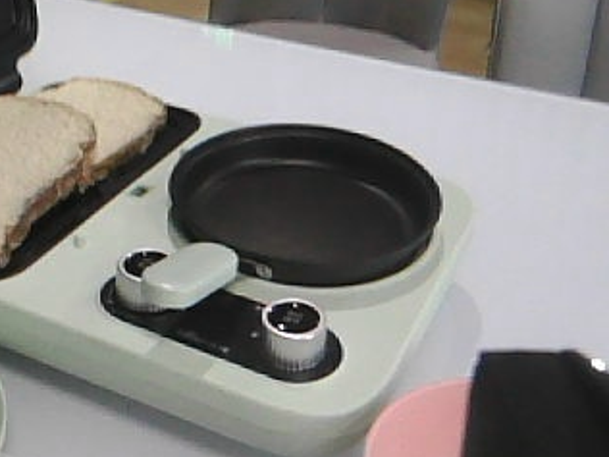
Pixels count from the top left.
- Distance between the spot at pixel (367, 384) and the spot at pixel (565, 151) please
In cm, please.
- The 3D distance between the spot at pixel (367, 384) and the spot at pixel (565, 151) comes to 42.4 cm.
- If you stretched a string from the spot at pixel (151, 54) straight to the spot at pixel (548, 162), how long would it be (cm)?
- The 3D distance between the spot at pixel (151, 54) and the spot at pixel (548, 162) comes to 39.2 cm.
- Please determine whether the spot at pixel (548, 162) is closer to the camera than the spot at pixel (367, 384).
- No
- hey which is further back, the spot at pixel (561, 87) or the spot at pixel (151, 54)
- Measured from the camera, the farther of the spot at pixel (561, 87) and the spot at pixel (151, 54) is the spot at pixel (561, 87).
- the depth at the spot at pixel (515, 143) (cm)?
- The depth at the spot at pixel (515, 143) is 82.5 cm.
